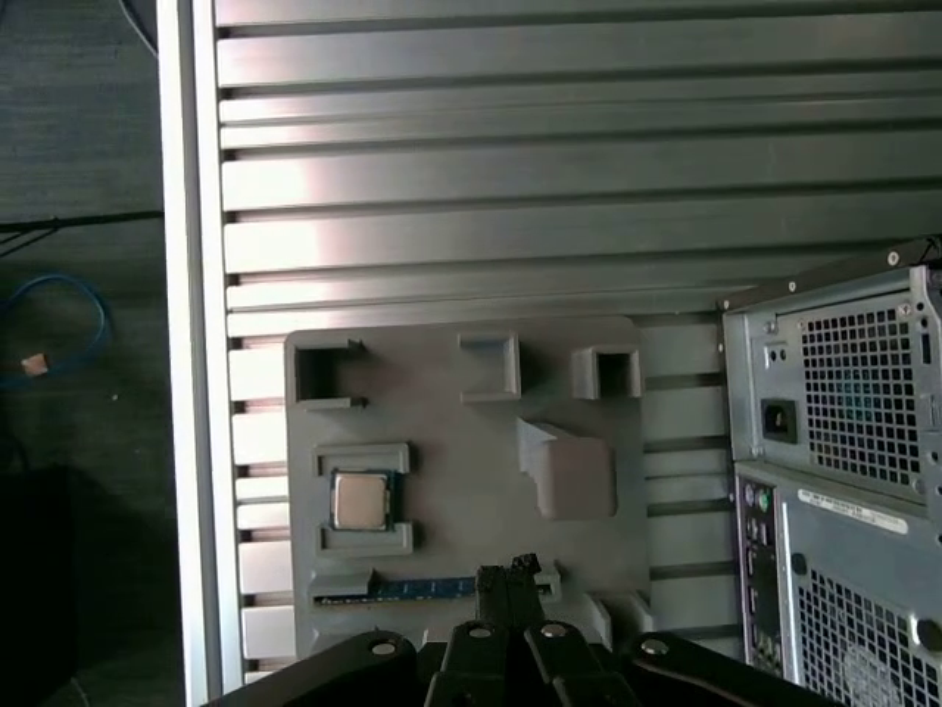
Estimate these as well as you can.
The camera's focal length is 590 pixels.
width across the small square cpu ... 0.03 m
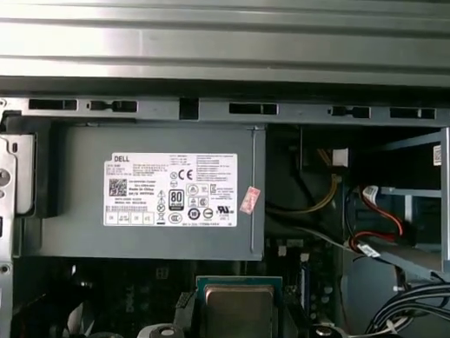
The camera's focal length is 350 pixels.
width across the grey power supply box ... 0.08 m
